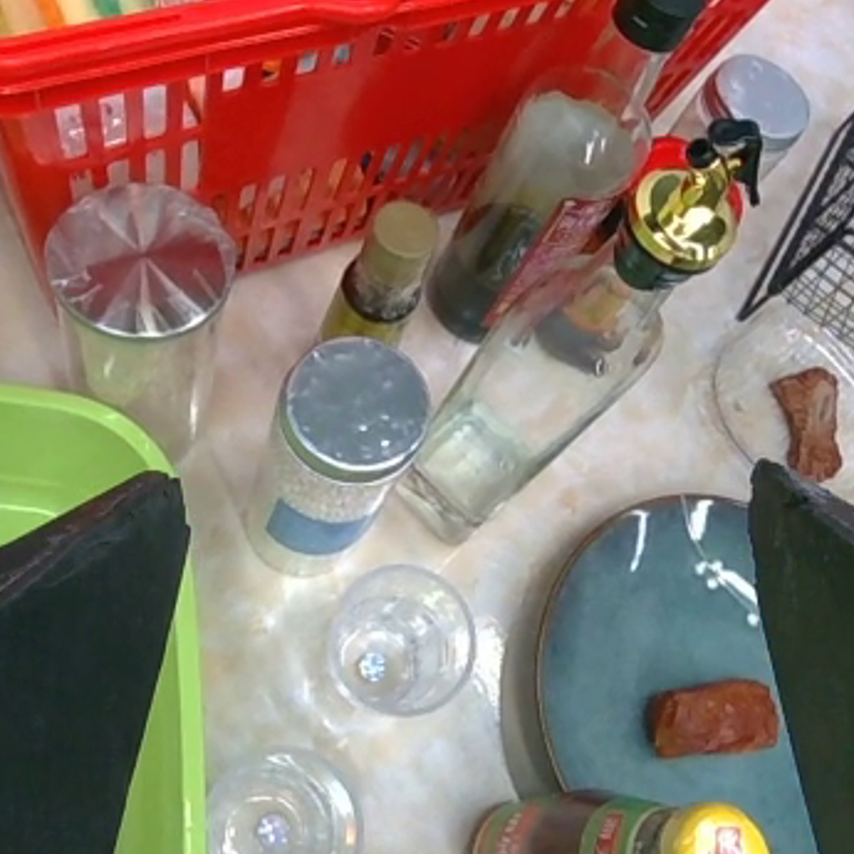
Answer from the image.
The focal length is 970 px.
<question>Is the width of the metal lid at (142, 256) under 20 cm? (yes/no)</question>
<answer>yes</answer>
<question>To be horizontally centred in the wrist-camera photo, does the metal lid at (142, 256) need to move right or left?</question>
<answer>right</answer>
